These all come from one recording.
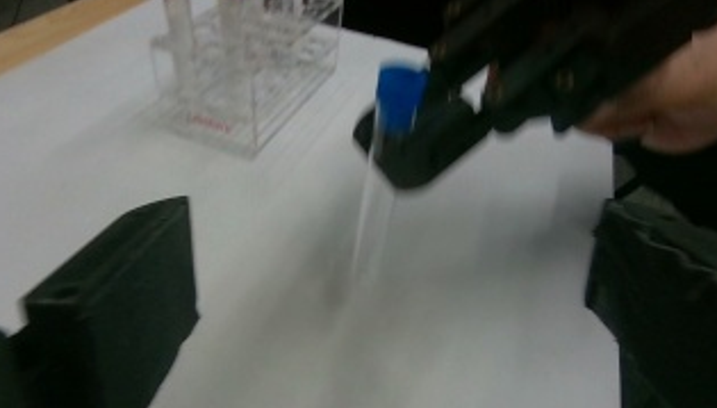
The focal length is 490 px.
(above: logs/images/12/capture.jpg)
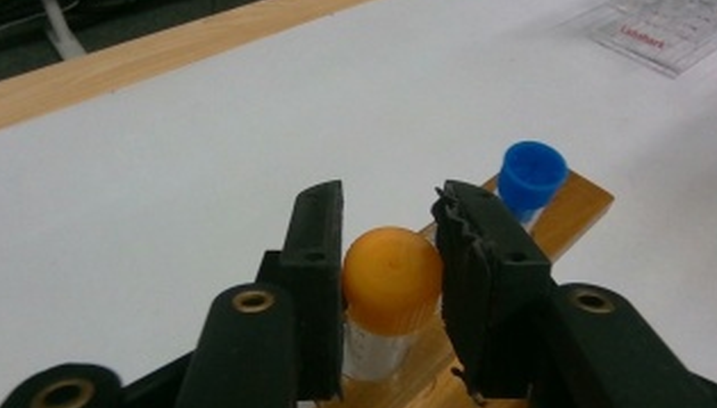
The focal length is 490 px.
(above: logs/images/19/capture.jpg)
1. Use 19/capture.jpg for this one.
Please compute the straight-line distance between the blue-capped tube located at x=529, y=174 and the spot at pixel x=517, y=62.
30.1 cm
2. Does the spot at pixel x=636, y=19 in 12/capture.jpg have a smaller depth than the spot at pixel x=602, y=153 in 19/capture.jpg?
yes
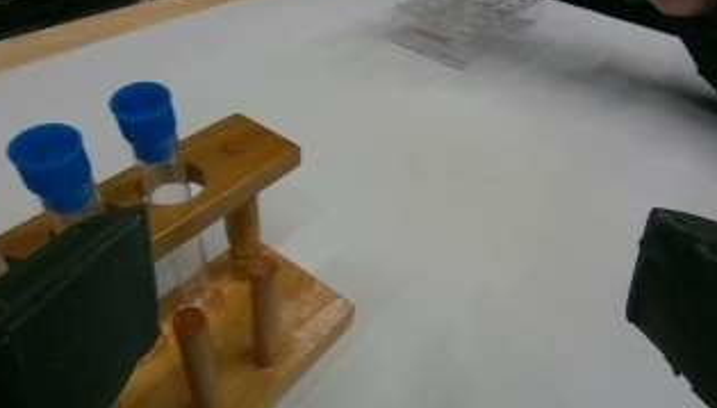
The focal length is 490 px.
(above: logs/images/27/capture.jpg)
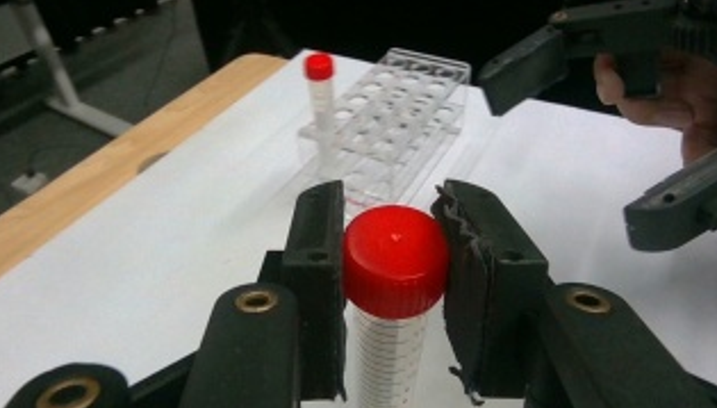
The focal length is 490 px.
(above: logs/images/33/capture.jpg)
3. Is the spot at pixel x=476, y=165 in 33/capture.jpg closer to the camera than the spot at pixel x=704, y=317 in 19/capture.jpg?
no
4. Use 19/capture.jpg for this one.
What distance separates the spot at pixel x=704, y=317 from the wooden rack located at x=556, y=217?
13.8 cm
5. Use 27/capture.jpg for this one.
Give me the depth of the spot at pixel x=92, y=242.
6.8 cm
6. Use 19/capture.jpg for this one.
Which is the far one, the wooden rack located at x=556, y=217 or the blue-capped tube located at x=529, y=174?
the wooden rack
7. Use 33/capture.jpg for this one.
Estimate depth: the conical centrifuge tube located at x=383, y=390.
12.0 cm
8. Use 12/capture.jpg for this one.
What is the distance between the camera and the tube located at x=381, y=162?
17.8 cm
